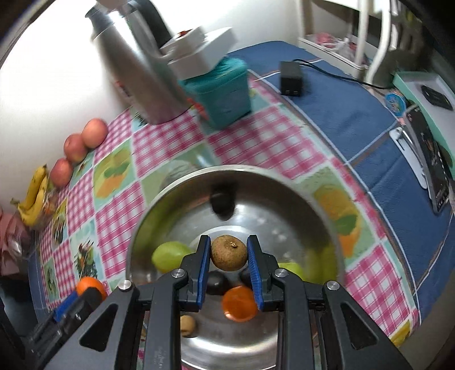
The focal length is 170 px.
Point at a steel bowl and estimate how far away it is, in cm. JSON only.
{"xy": [291, 228], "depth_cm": 17.4}
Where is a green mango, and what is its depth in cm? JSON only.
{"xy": [168, 256], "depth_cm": 16.2}
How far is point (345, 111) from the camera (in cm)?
20.9
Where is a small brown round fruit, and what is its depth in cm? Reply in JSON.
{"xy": [228, 252], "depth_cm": 10.4}
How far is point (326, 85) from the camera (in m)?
0.24
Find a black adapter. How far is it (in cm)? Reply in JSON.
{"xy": [291, 78], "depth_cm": 20.9}
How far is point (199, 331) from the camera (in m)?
0.16
